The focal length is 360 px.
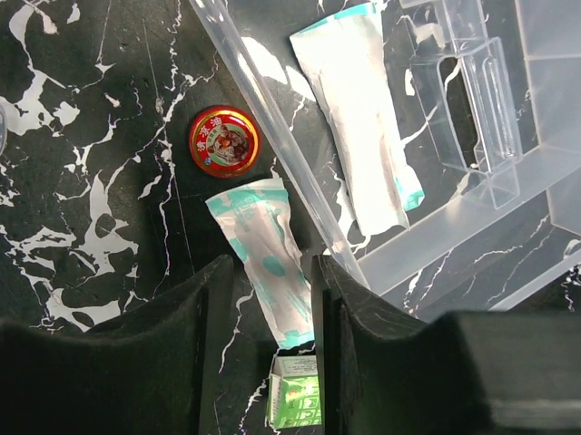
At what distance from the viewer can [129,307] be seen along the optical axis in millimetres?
150

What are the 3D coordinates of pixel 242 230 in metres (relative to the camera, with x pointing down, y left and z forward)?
(0.004, 0.020, 0.149)

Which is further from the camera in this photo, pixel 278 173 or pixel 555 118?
pixel 555 118

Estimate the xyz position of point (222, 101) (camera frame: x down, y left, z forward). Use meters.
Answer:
(-0.044, 0.025, 0.131)

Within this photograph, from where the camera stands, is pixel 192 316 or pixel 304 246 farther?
pixel 304 246

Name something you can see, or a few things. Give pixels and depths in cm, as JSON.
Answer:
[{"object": "divided tray", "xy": [536, 91], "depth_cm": 16.5}, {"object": "teal-patterned sachet", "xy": [264, 263], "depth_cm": 15.7}]

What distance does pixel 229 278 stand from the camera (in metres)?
0.137

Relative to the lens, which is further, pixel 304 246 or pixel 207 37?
pixel 304 246

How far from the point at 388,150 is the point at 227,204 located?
0.070m

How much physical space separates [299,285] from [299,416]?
6.4 cm

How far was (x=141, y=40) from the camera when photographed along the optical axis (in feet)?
0.384

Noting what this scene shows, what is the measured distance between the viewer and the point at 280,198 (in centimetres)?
14.8

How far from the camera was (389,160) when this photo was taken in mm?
150

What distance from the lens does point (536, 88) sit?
0.165 metres

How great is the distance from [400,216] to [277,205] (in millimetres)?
56

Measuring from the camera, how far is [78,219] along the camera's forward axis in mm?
132

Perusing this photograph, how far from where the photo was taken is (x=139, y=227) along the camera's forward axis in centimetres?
13.9
